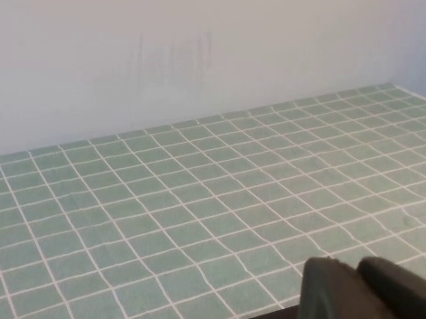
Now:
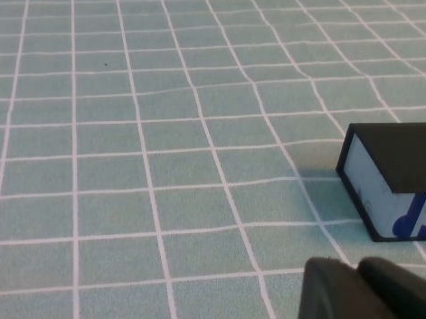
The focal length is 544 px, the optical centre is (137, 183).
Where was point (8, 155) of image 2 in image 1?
out of view
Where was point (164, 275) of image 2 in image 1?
out of view
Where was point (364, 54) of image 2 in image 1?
[150, 249]
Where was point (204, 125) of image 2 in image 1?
out of view
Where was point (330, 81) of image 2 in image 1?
[127, 284]
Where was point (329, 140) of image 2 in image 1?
out of view
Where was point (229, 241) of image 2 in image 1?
out of view
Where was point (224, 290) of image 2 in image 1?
out of view
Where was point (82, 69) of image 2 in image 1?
out of view
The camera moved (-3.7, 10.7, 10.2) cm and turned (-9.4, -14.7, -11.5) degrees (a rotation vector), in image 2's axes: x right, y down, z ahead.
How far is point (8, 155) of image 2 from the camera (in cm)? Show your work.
In image 1: out of view, so can't triangulate
Depth by eye ≈ 38.2 cm
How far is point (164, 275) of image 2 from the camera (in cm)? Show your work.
In image 1: out of view, so can't triangulate
Depth by eye ≈ 29.4 cm
